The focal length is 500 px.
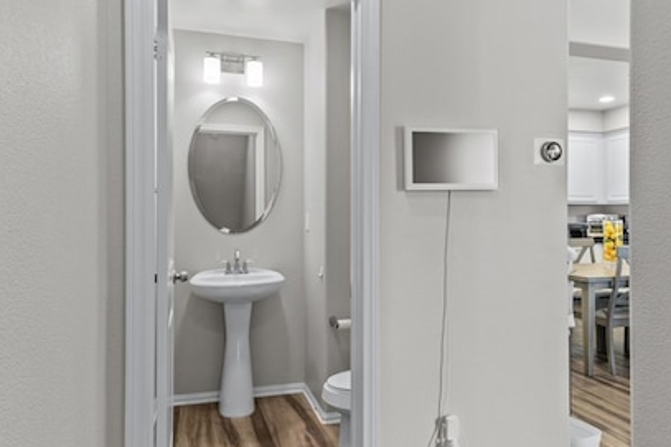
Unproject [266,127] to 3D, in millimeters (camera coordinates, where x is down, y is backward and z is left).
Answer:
(-690, -3624, 497)

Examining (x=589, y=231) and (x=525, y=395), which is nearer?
(x=525, y=395)

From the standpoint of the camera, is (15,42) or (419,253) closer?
(15,42)

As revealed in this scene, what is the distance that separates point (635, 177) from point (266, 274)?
2.81 meters

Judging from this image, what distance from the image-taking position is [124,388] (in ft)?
5.20

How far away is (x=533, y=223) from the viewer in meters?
2.06

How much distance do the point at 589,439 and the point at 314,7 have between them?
274cm

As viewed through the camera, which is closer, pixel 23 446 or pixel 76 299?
pixel 23 446

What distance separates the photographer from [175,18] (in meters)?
3.27

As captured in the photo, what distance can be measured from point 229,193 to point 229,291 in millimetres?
803

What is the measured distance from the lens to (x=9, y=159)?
26.1 inches

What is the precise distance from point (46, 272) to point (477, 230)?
5.08ft

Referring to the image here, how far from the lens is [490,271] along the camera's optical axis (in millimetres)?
2017

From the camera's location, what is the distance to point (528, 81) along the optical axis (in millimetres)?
2043

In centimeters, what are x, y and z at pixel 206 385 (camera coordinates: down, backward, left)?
(111, -349, 88)

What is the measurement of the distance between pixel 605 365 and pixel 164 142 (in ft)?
13.7

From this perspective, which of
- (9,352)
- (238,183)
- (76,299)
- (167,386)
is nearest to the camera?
(9,352)

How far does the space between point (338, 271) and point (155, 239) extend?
1.66 metres

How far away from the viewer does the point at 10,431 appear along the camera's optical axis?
65 centimetres

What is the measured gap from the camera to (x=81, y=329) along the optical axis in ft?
3.77

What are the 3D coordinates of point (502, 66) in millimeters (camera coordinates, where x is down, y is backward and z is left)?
(-628, -2011, -668)

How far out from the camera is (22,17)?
72cm

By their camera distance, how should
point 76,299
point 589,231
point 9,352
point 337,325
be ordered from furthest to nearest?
point 589,231 → point 337,325 → point 76,299 → point 9,352
